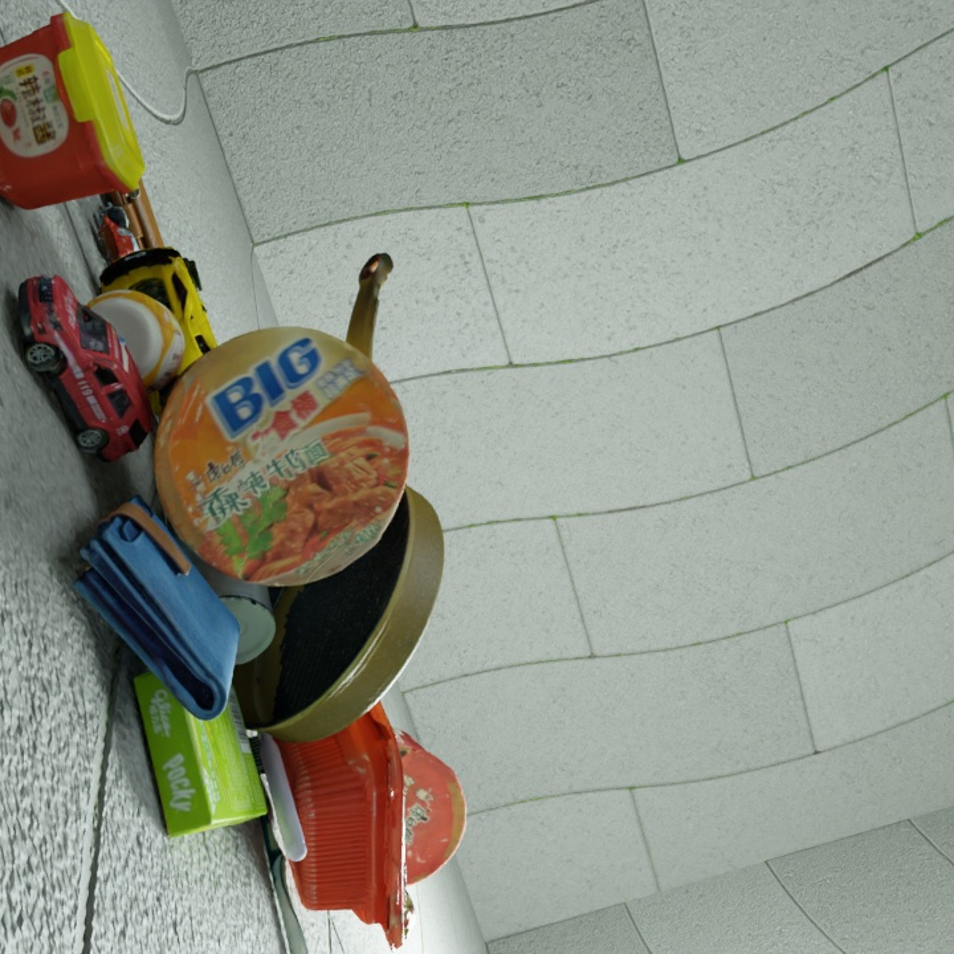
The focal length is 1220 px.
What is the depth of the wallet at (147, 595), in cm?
63.5
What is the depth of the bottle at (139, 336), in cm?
76.6
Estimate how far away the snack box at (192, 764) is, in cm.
69.3
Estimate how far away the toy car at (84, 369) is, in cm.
66.5
